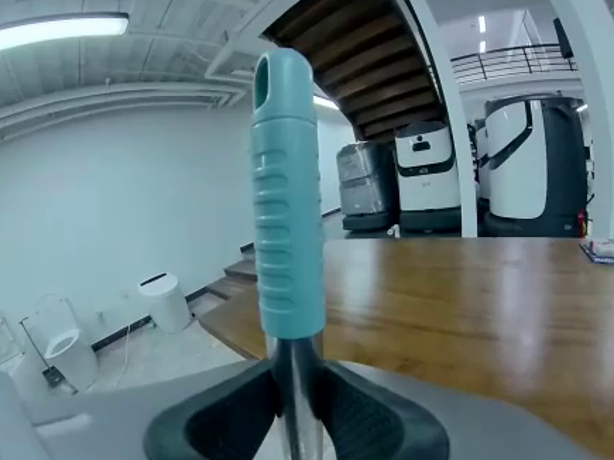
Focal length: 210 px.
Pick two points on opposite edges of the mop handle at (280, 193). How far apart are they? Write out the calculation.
Real size ≈ 2.7 cm
Edges: (252, 195), (319, 192)
Apparent size = √((319 − 252)² + (195 − 192)²) = 67 px
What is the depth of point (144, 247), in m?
2.110
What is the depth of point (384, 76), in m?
1.893
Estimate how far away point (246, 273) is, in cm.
245.1
